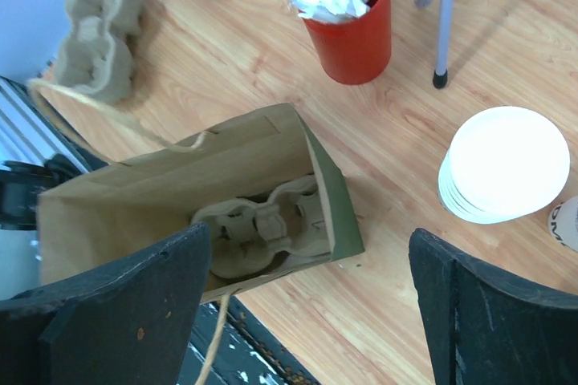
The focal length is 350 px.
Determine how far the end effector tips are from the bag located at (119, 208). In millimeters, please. 262
